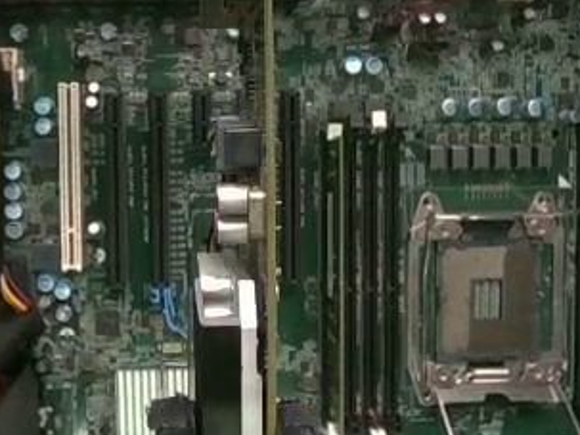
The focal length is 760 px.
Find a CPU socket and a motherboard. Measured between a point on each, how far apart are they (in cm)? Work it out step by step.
CPU socket: at (485, 273), depth: about 36.2 cm
Motherboard: at (475, 163), depth: about 35.8 cm
Difference in the image plane: about 5.3 cm
Depth difference = 36.2 - 35.8 = 0.4 cm
Distance = sqrt(difference in the image plane^2 + depth difference^2) = sqrt(5.3^2 + 0.4^2) = 5.3 cm
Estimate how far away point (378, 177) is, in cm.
35.8
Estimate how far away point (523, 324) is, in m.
0.36
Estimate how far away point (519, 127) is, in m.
0.36
